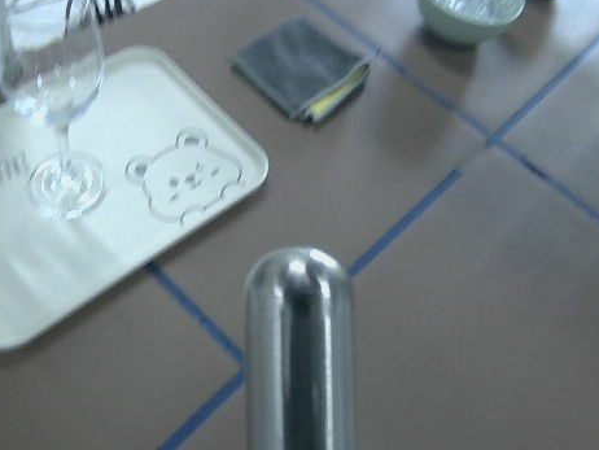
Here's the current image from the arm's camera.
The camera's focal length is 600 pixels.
Taking depth into account, what's the distance between pixel column 446, row 275 and pixel column 434, row 367? Tell me briefly.

Just about 9.7 centimetres.

Camera-to-pixel column 38, row 319 range? Answer in a sentence.

The depth is 47.1 centimetres.

What's the 3D distance pixel column 38, row 319 to pixel column 284, row 204? Tell me briefly.

Estimated: 24.9 centimetres.

Seen from the camera, which is farther off, pixel column 81, row 122 or pixel column 53, row 42? Tell me briefly.

Pixel column 81, row 122.

Give me the depth of pixel column 349, row 419. Tell me briefly.

Estimated at 10.6 centimetres.

What's the distance between pixel column 81, row 122 and pixel column 53, row 42? Tell me briefly.

20.2 centimetres

